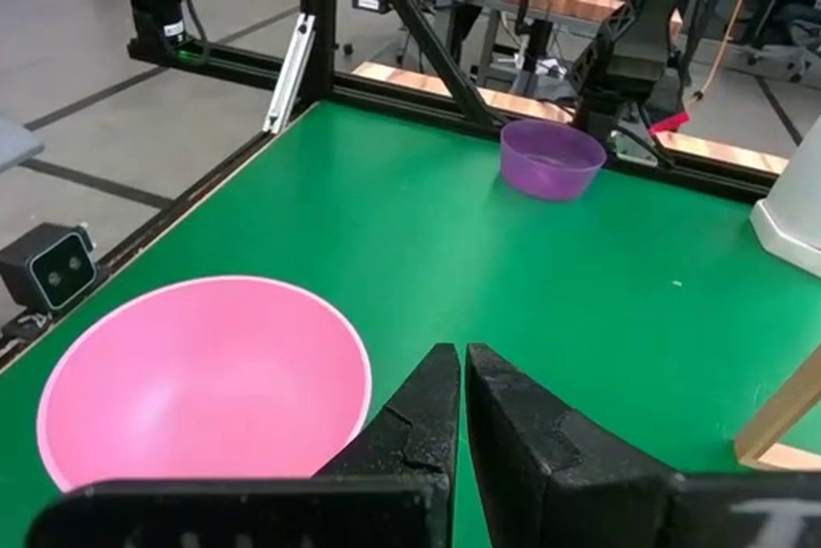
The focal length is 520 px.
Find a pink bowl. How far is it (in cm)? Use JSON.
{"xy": [210, 386], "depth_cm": 31.2}
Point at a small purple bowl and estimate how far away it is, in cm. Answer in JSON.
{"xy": [562, 173], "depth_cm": 55.2}
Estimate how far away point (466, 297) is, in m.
0.434
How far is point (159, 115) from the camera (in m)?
2.688
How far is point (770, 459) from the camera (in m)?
0.333
